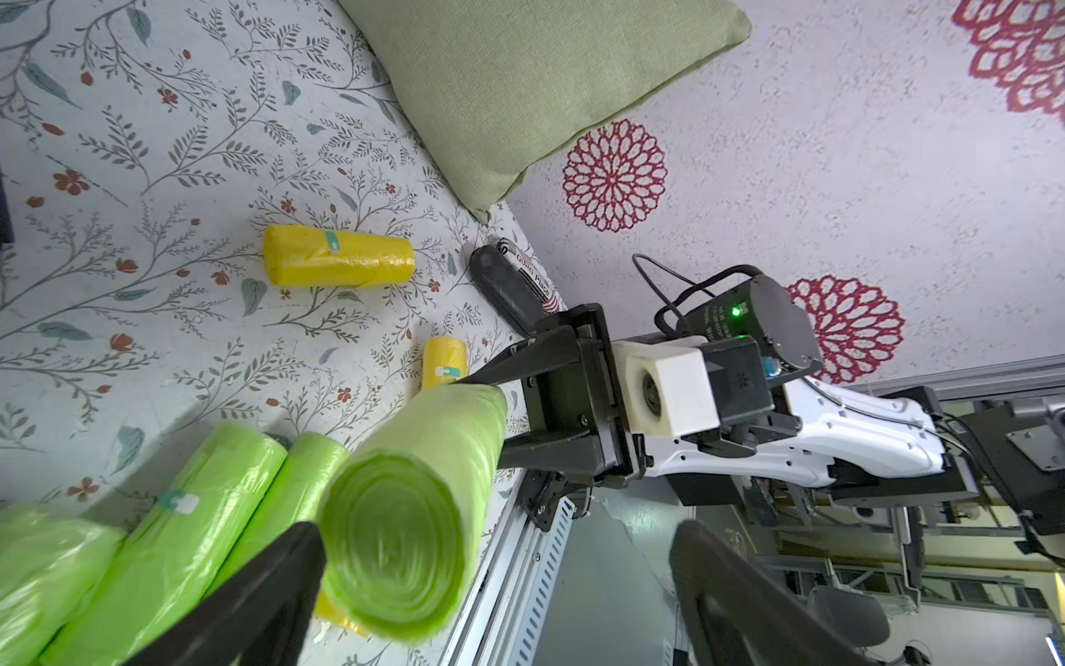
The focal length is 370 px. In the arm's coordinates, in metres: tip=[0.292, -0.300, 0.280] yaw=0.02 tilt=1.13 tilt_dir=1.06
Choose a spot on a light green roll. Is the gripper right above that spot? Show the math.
Light green roll: pixel (290, 505)
Spot straight below the gripper: (244, 523)
Offset right in the picture ≈ 0.022 m
Offset up in the picture ≈ 0.011 m
Picture right, in the arm's axes = (cos(yaw), sin(yaw)) = (cos(0.02), sin(0.02)) = (1.000, 0.020)
Picture up, in the arm's axes = (-sin(yaw), cos(yaw)) = (-0.020, 1.000)
Move = offset right × picture right + offset up × picture up = 0.022 × (1.000, 0.020) + 0.011 × (-0.020, 1.000) = (0.022, 0.011) m
New position = tip + move = (0.292, -0.300) + (0.022, 0.011) = (0.314, -0.289) m
Length of the move = √(0.022² + 0.011²) = 0.025 m
Lined up (within 0.02 m)? 0.025 ≥ 0.02, so no
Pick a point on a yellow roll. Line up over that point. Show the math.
Yellow roll: pixel (312, 257)
Spot straight below the gripper: (244, 523)
Offset right in the picture ≈ 0.002 m
Offset up in the picture ≈ 0.196 m
Picture right, in the arm's axes = (cos(yaw), sin(yaw)) = (cos(0.02), sin(0.02)) = (1.000, 0.020)
Picture up, in the arm's axes = (-sin(yaw), cos(yaw)) = (-0.020, 1.000)
Move = offset right × picture right + offset up × picture up = 0.002 × (1.000, 0.020) + 0.196 × (-0.020, 1.000) = (-0.002, 0.196) m
New position = tip + move = (0.292, -0.300) + (-0.002, 0.196) = (0.290, -0.104) m
Length of the move = √((-0.002)² + 0.196²) = 0.196 m
Lined up before moving (within 0.02 m)? 0.196 ≥ 0.02, so no
